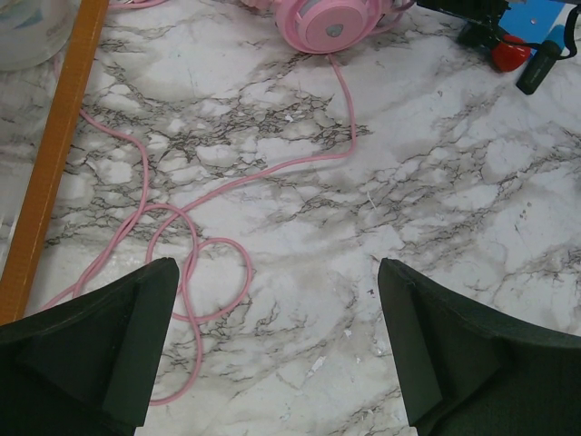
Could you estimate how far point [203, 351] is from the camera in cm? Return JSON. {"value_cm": 31.7}
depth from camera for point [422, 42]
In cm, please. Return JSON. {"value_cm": 41.8}
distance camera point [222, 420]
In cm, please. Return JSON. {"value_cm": 31.2}
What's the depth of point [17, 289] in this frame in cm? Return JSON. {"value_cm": 27.2}
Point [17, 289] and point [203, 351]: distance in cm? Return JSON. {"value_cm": 15.4}
